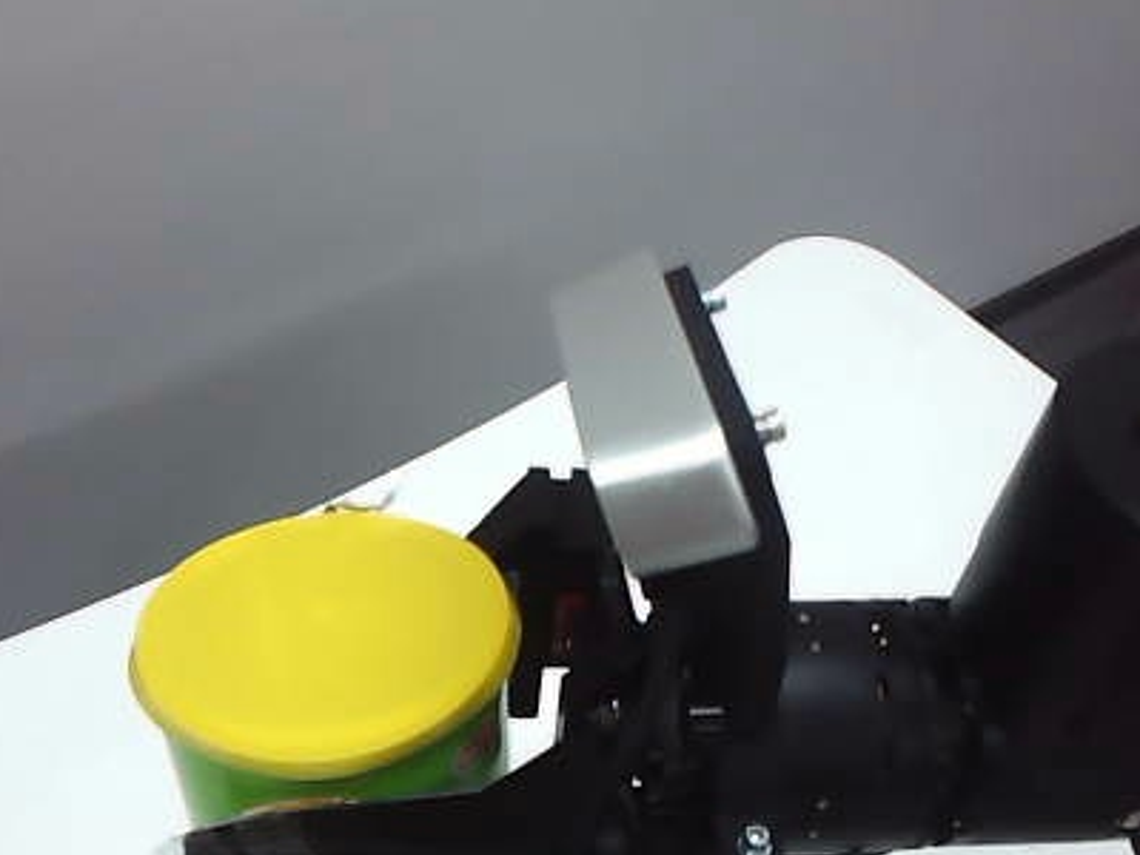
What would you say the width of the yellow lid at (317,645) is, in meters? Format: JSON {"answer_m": 0.070}
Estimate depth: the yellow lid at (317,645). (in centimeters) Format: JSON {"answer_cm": 23.9}
